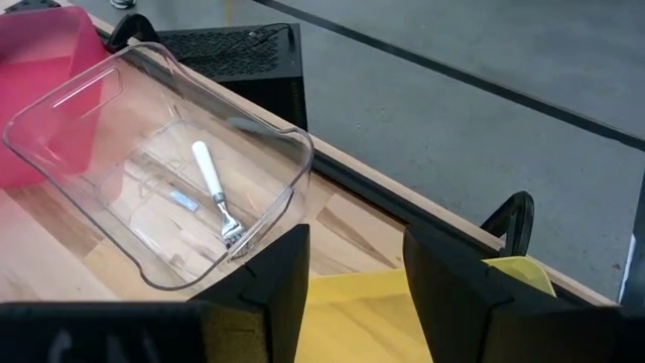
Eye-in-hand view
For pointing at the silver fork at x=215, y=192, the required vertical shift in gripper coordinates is down.
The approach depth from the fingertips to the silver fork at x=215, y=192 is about 24.2cm.
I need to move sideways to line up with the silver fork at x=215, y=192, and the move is 13.6cm to the left.
